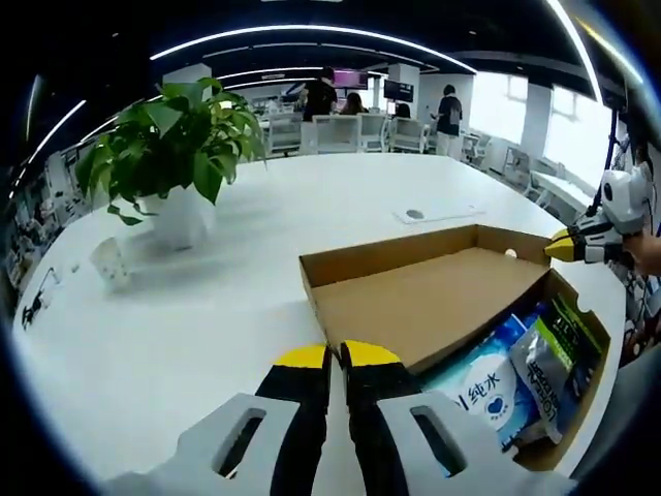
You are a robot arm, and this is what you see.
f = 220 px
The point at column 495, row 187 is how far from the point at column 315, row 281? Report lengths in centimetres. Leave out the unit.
85.0
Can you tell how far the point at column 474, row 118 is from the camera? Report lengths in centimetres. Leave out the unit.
406.1
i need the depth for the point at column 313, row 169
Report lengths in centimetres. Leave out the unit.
70.4
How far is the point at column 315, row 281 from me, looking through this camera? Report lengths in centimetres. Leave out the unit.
24.3
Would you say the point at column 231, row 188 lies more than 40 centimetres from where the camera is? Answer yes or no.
Yes
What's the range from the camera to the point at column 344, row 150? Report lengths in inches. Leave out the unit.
79.3
